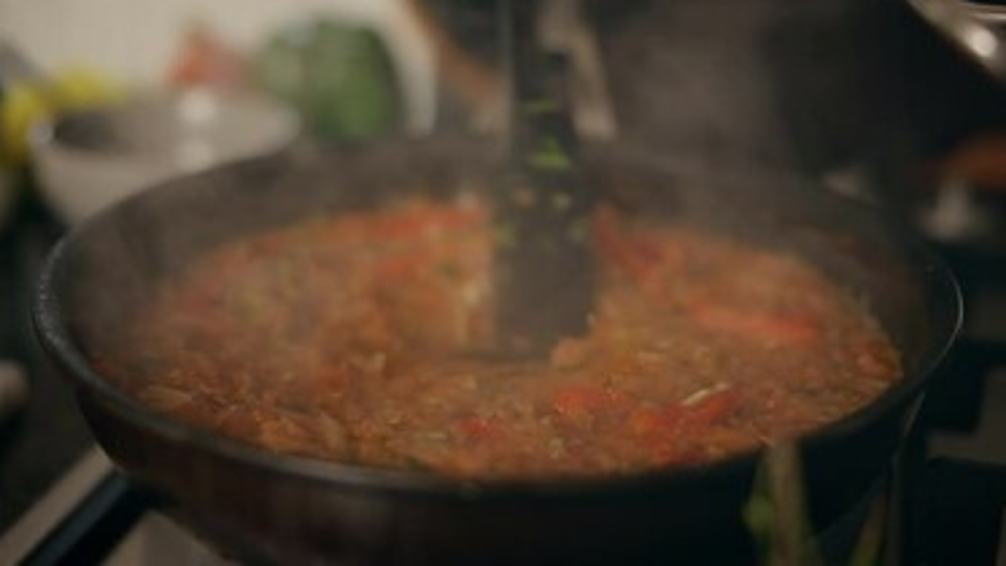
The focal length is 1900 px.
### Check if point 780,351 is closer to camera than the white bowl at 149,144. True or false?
True

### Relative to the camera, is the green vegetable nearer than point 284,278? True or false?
False

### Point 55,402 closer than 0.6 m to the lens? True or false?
False

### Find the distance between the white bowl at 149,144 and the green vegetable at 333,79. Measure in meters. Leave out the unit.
0.103

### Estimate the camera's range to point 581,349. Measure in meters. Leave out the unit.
0.711

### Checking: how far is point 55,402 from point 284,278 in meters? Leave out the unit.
0.123

